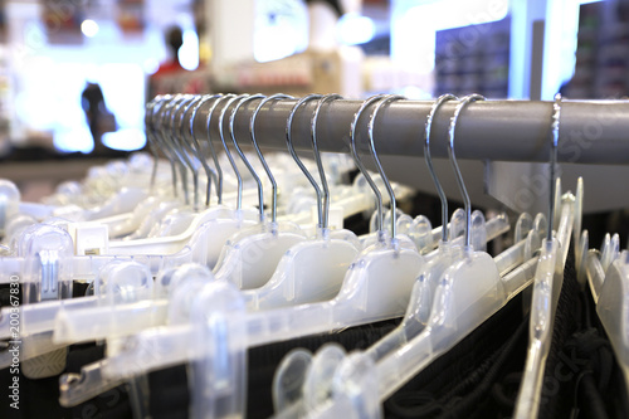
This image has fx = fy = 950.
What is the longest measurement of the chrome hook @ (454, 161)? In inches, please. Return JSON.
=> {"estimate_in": 3.1}
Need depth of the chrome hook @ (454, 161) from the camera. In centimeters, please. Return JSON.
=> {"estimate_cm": 51.7}
